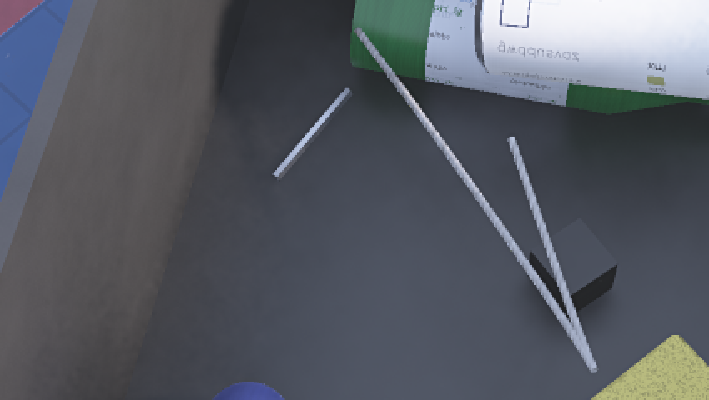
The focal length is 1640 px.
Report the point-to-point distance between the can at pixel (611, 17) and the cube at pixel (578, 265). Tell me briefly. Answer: roughly 0.127m
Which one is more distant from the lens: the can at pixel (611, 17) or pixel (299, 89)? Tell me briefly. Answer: Farther: pixel (299, 89)
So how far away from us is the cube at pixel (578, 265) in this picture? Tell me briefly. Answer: Somewhere near 0.806m.
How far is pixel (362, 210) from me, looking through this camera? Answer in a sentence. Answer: I'd say 0.860m.
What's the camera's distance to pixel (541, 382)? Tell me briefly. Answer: 0.813m from the camera.
